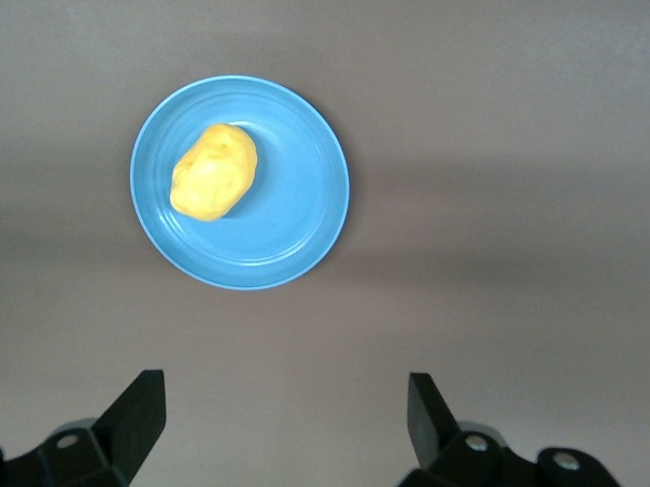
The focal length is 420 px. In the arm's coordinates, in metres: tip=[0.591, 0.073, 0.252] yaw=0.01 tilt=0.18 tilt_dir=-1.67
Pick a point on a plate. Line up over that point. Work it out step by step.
Plate: at (285, 224)
Where the gripper would land: (308, 218)
Error right in the image: about -0.022 m
Error up in the image: about -0.007 m
Image right, in the arm's axes = (cos(yaw), sin(yaw)) = (cos(0.01), sin(0.01)) = (1.000, 0.010)
Image up, in the arm's axes = (-sin(yaw), cos(yaw)) = (-0.010, 1.000)
Move = error right * image right + error up * image up = -0.022 * (1.000, 0.010) + (-0.007) * (-0.010, 1.000) = (-0.022, -0.007) m
Target = tip + move = (0.591, 0.073) + (-0.022, -0.007) = (0.569, 0.066) m
Distance to move = sqrt((-0.022)^2 + (-0.007)^2) = 0.023 m
Lined up before moving (within 0.02 m)? 0.023 >= 0.02, so no
